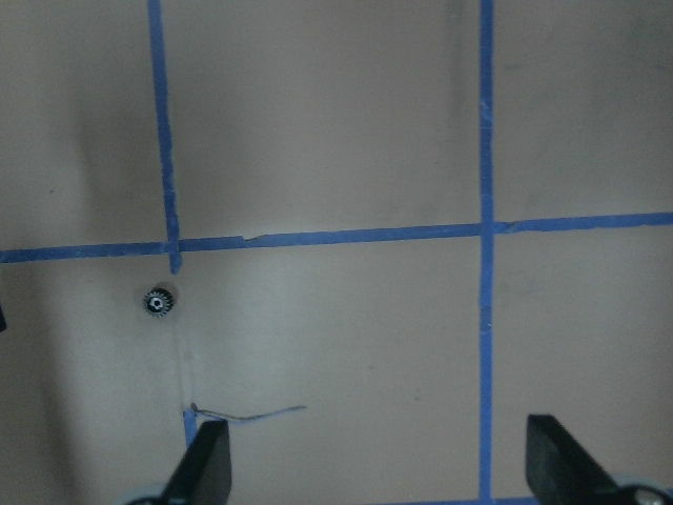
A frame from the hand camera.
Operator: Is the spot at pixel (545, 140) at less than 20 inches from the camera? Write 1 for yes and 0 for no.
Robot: 1
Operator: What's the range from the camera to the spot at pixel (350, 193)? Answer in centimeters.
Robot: 38.0 centimeters
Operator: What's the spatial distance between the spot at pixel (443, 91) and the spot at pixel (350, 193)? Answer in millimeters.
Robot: 103 millimeters
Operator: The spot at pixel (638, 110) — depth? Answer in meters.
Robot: 0.369 meters
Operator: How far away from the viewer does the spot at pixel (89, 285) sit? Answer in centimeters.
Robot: 39.2 centimeters
